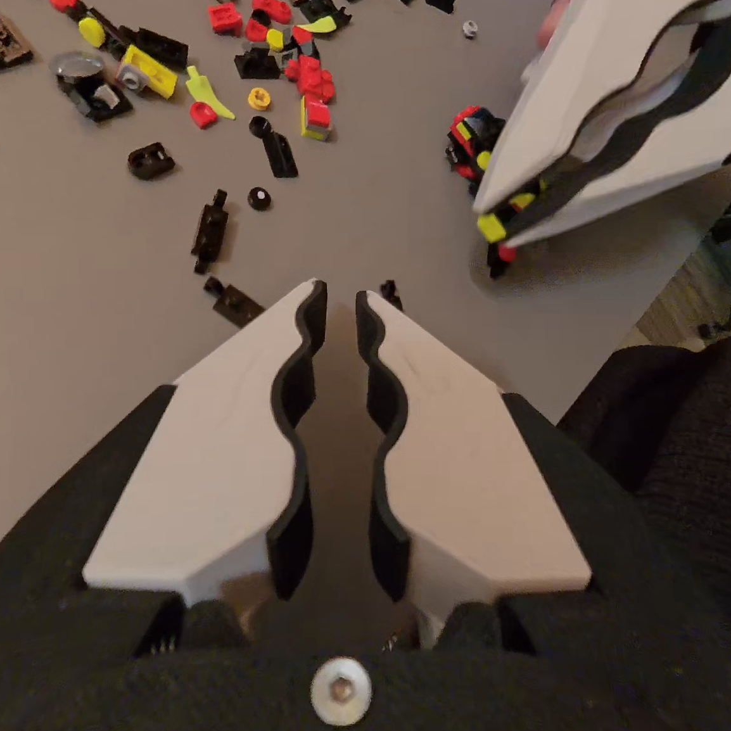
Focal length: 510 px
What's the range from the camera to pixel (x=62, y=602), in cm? Seen from the camera, pixel (x=62, y=602) lies at a depth of 6.2 centimeters.
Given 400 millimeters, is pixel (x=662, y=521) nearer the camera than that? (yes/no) Yes
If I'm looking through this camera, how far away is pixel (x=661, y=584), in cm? The distance from the camera to pixel (x=661, y=584) is 6.6 centimeters.
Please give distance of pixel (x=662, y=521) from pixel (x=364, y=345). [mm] The real-world distance between pixel (x=662, y=521) and pixel (x=364, y=345) is approximately 140 millimeters.
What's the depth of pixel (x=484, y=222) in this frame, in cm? Pixel (x=484, y=222) lies at roughly 15.3 centimeters from the camera.
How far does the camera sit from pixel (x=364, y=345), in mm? The distance from the camera to pixel (x=364, y=345) is 133 millimeters.
